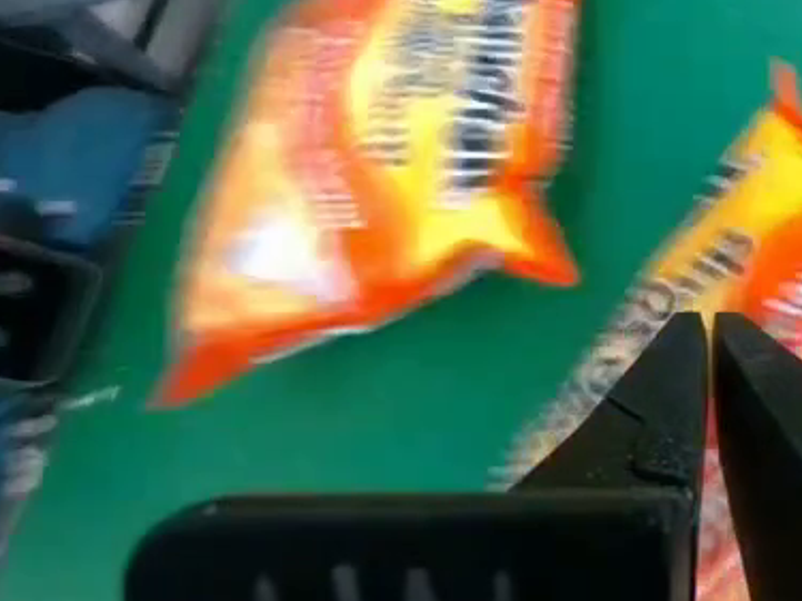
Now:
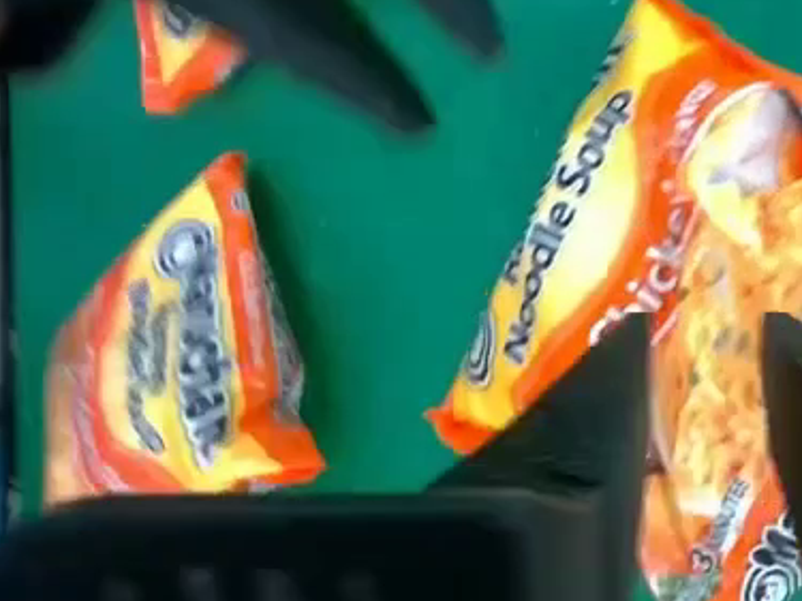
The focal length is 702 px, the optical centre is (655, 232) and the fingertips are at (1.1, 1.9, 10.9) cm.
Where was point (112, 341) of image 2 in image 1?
[383, 26]
